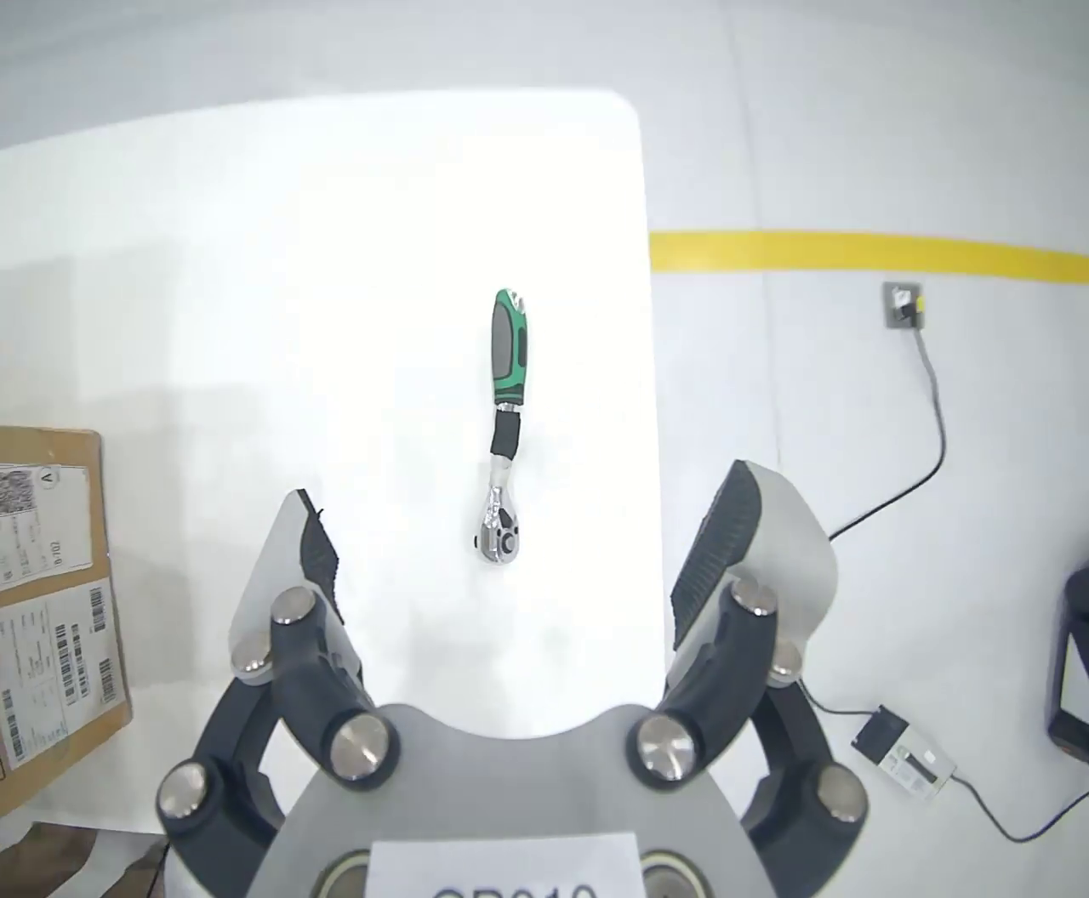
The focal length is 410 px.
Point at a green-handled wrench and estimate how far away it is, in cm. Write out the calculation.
Location: (497, 541)
Edges: (496, 563), (507, 289)
Span in the image = sqrt((507 - 496)**2 + (563 - 289)**2) = 274 px
Real span ~ 19.4 cm
Distance from the camera = focal length * real span / span in the image = 410 * 19.4 / 274 = 29.0 cm
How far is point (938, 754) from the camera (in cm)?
86.5
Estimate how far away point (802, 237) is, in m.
0.982
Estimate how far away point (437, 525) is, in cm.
31.2
